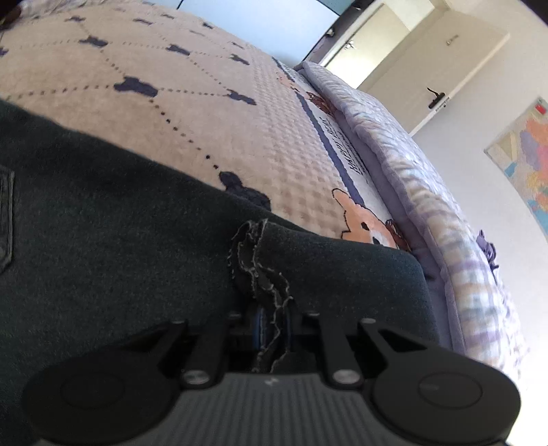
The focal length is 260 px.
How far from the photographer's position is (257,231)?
162 mm

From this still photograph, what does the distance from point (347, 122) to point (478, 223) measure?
128.4cm

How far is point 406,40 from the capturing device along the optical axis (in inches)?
65.17

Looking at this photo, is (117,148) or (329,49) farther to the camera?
(329,49)

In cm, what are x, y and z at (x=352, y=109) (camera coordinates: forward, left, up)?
(59.0, -21.4, 34.7)

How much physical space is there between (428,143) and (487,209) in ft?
2.27

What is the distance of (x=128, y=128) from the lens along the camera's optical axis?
19.5 cm

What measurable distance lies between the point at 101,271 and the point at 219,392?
96 millimetres

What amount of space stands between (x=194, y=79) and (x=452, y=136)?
1852 mm

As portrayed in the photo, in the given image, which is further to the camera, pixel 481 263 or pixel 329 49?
pixel 329 49

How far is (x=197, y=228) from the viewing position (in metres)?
0.15

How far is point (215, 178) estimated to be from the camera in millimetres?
222

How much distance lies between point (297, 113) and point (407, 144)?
565 mm

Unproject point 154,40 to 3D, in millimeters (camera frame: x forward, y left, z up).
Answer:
(387, 255, 441)

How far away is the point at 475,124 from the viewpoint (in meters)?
1.24

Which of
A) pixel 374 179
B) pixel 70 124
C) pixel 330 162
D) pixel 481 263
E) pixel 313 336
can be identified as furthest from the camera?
pixel 374 179

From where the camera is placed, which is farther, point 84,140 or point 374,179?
point 374,179

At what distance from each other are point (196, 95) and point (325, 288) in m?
0.32

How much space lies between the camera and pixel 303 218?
0.26 m

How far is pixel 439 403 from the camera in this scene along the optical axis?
4.2 cm

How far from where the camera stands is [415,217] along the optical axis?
0.35 metres

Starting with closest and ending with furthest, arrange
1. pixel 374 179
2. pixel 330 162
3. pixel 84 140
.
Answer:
pixel 84 140 < pixel 330 162 < pixel 374 179

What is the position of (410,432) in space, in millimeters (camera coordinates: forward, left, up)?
(36, -29, -40)
